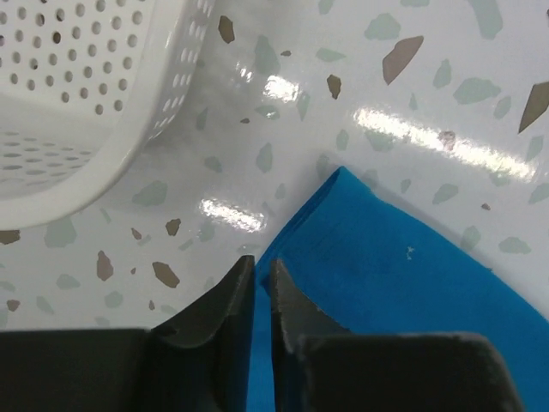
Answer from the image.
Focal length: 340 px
gripper lateral delta to the blue cloth located at (376,268): right 6.3 cm
the basket located at (96,73) separation from fingertips: 14.4 cm
the blue cloth located at (376,268) forward distance from tips along the approach axis: 2.1 cm
